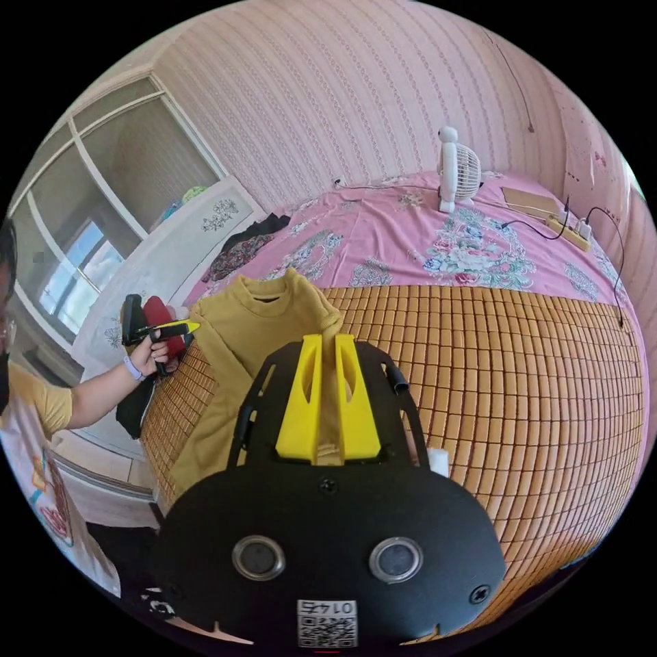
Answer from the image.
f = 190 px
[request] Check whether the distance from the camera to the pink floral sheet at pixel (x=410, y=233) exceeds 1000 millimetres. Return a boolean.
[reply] False
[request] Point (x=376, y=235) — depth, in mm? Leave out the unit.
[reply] 604
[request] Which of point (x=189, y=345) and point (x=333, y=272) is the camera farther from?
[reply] point (x=189, y=345)
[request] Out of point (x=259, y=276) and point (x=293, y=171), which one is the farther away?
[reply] point (x=293, y=171)
